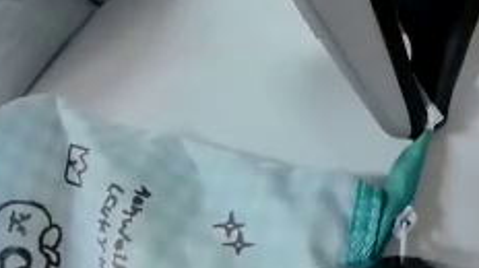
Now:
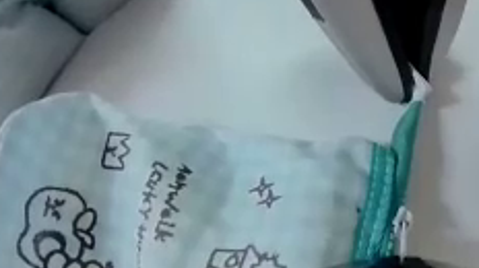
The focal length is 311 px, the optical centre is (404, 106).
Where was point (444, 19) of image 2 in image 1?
[473, 47]
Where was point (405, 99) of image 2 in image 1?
[412, 135]
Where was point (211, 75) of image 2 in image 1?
[208, 73]
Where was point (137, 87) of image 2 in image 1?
[133, 74]
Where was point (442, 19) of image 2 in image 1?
[468, 52]
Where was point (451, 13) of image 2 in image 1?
out of view
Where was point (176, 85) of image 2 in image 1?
[171, 79]
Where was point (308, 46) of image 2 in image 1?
[316, 53]
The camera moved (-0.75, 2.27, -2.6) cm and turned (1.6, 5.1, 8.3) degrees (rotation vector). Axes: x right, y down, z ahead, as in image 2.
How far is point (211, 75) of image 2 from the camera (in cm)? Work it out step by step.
Match in image 1: (208, 73)
Lens distortion: too large to triangulate
Depth by eye ≈ 17.9 cm
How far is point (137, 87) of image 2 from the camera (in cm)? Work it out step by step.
Match in image 1: (133, 74)
Lens distortion: too large to triangulate
Depth by eye ≈ 17.0 cm
